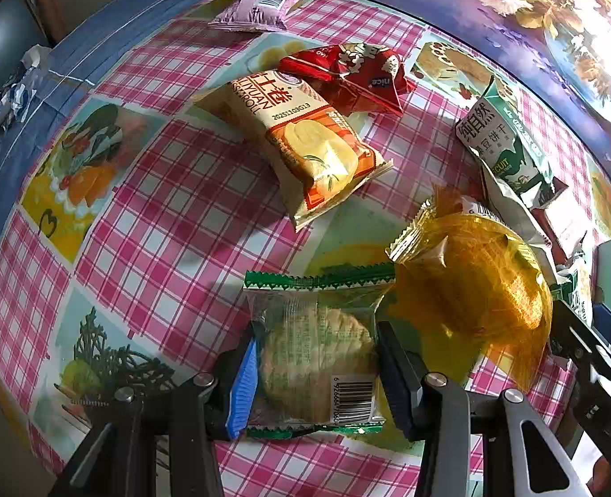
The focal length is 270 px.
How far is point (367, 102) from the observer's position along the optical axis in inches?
5.18

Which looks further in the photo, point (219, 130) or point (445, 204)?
point (219, 130)

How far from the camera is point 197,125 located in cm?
15.7

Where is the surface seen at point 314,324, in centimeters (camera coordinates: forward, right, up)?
(10.1, 0.3, -2.9)

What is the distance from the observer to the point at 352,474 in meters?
0.108

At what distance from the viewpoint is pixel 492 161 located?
14.7 cm

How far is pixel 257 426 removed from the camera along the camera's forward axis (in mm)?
98

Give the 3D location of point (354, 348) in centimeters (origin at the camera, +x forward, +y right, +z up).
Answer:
(9.8, 1.9, -3.8)

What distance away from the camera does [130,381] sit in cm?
11.4

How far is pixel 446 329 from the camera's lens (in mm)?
131

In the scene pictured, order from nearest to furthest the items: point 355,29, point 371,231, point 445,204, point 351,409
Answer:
point 351,409 → point 445,204 → point 371,231 → point 355,29

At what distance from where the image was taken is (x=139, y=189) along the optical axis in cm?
14.3

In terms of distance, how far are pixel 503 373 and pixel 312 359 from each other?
0.130m

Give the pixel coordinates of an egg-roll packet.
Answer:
[300, 139]

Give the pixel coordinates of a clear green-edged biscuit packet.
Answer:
(313,344)

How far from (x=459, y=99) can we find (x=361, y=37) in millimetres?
105

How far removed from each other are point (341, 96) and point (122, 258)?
154 mm

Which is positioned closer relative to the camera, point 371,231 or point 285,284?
point 285,284

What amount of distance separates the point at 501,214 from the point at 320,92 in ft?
0.382

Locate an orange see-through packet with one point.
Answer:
(473, 291)

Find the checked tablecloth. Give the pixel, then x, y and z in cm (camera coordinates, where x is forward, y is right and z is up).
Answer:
(176, 228), at (13.8, -7.1, 1.1)
